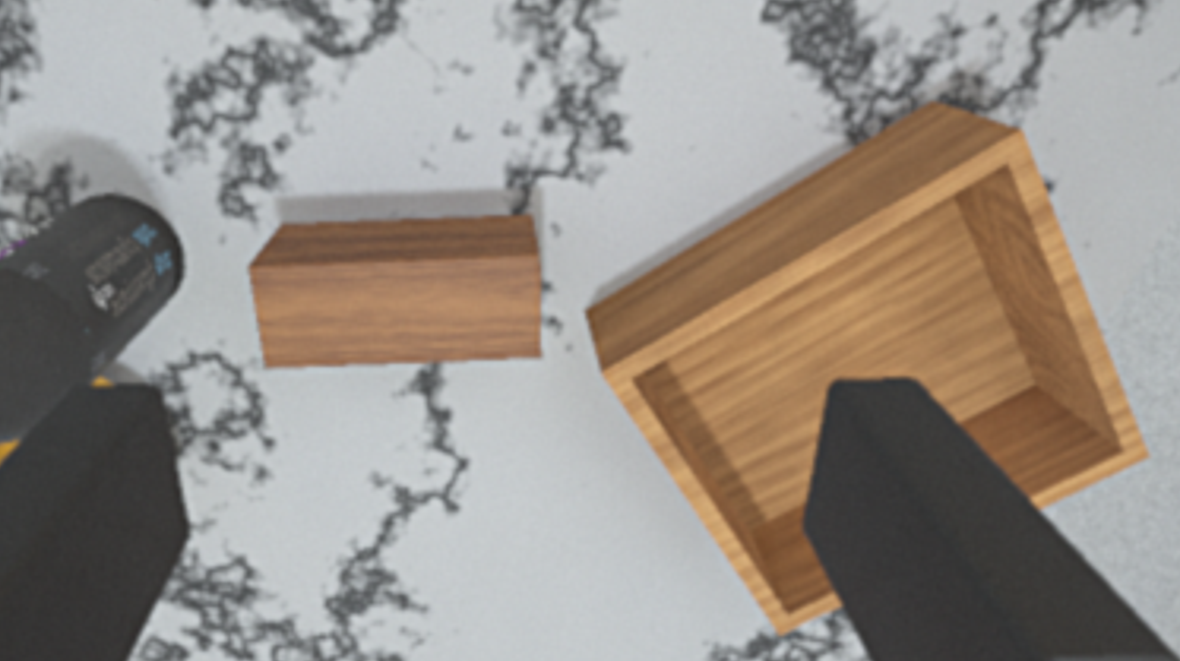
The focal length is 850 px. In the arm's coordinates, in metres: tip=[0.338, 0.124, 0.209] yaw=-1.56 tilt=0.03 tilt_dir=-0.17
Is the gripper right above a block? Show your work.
Block: pixel (400, 292)
Where the gripper would land: (490, 95)
Gap right in the picture ≈ -0.034 m
Gap up in the picture ≈ -0.061 m
Picture right, in the arm's axes = (cos(yaw), sin(yaw)) = (cos(-1.56), sin(-1.56)) = (0.011, -1.000)
Picture up, in the arm's axes = (-sin(yaw), cos(yaw)) = (1.000, 0.011)
Move = gap right * picture right + gap up * picture up = -0.034 * (0.011, -1.000) + (-0.061) * (1.000, 0.011) = (-0.061, 0.033) m
Goal = tip + move = (0.338, 0.124) + (-0.061, 0.033) = (0.277, 0.157) m
Length of the move = sqrt((-0.061)^2 + 0.033^2) = 0.069 m
Lined up (within 0.02 m)? 0.069 >= 0.02, so no
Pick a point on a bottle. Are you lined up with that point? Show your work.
Bottle: pixel (4, 343)
Where the gripper would land: (490, 95)
Gap right in the picture ≈ -0.140 m
Gap up in the picture ≈ -0.050 m
Picture right, in the arm's axes = (cos(yaw), sin(yaw)) = (cos(-1.56), sin(-1.56)) = (0.011, -1.000)
Picture up, in the arm's axes = (-sin(yaw), cos(yaw)) = (1.000, 0.011)
Move = gap right * picture right + gap up * picture up = -0.140 * (0.011, -1.000) + (-0.050) * (1.000, 0.011) = (-0.052, 0.139) m
Goal = tip + move = (0.338, 0.124) + (-0.052, 0.139) = (0.286, 0.263) m
Length of the move = sqrt((-0.052)^2 + 0.139^2) = 0.148 m
Lined up (within 0.02 m)? 0.148 >= 0.02, so no
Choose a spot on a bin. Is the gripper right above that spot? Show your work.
Bin: pixel (871, 311)
Where the gripper would land: (490, 95)
Gap right in the picture ≈ 0.166 m
Gap up in the picture ≈ -0.092 m
Picture right, in the arm's axes = (cos(yaw), sin(yaw)) = (cos(-1.56), sin(-1.56)) = (0.011, -1.000)
Picture up, in the arm's axes = (-sin(yaw), cos(yaw)) = (1.000, 0.011)
Move = gap right * picture right + gap up * picture up = 0.166 * (0.011, -1.000) + (-0.092) * (1.000, 0.011) = (-0.090, -0.167) m
Goal = tip + move = (0.338, 0.124) + (-0.090, -0.167) = (0.248, -0.043) m
Length of the move = sqrt((-0.090)^2 + (-0.167)^2) = 0.190 m
Lined up (within 0.02 m)? 0.190 >= 0.02, so no
